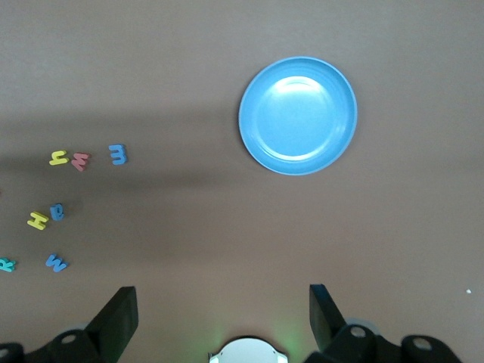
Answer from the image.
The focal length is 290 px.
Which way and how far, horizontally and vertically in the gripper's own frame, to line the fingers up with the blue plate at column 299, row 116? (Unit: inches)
4.3 in to the right and 5.2 in up
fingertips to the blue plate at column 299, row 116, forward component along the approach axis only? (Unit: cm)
Approximately 35.9 cm
